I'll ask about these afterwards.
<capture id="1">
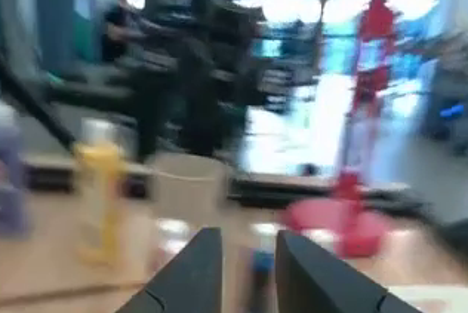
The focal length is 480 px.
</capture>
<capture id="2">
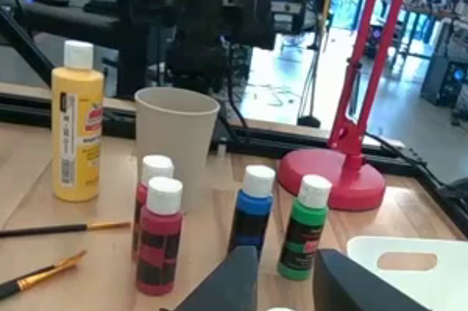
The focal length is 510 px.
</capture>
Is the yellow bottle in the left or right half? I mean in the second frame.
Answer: left
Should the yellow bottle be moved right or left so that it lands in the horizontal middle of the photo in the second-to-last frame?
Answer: right
